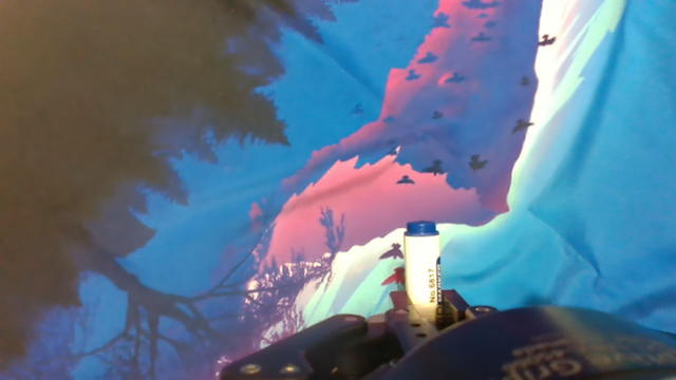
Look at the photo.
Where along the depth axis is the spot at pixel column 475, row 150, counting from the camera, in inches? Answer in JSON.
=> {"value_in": 15.7}
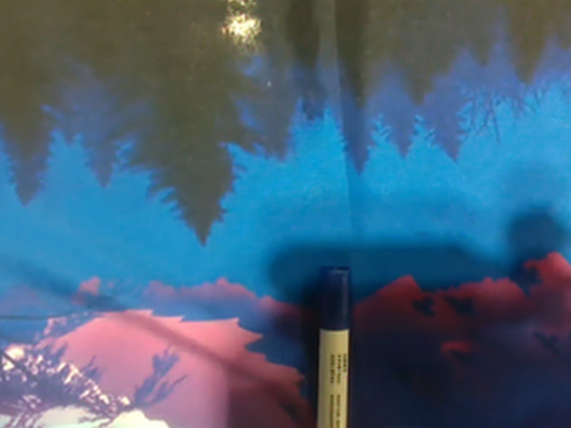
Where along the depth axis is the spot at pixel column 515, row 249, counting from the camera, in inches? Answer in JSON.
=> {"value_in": 16.7}
